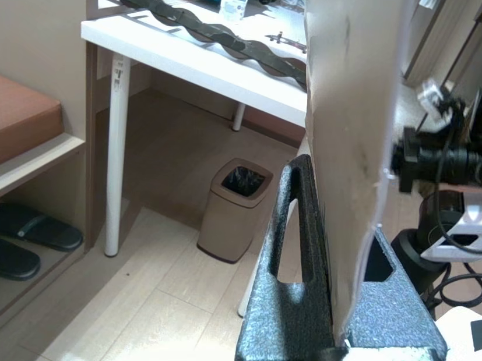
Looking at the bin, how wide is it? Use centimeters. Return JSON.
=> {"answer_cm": 16.7}
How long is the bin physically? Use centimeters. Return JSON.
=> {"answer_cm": 35.4}
